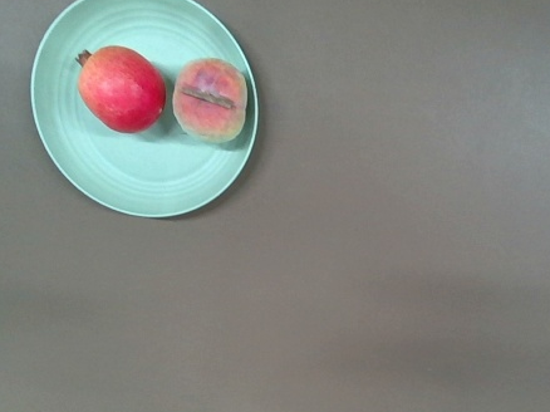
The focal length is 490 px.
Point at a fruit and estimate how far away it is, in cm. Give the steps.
Position in the image: (121, 87)
Opposite edges: (92, 112), (145, 59)
Apparent size = sqrt((145 - 92)**2 + (112 - 59)**2) = 75 px
Physical size ~ 7.2 cm
Distance from the camera = focal length * physical size / apparent size = 490 * 7.2 / 75 = 47.0 cm
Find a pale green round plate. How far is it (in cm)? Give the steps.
Position in the image: (157, 172)
Opposite edges: (67, 177), (220, 24)
Apparent size = sqrt((220 - 67)**2 + (177 - 24)**2) = 216 px
Physical size ~ 22.6 cm
Distance from the camera = focal length * physical size / apparent size = 490 * 22.6 / 216 = 51.3 cm
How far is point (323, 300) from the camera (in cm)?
58.6
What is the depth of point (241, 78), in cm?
46.7
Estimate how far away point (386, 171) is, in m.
0.552
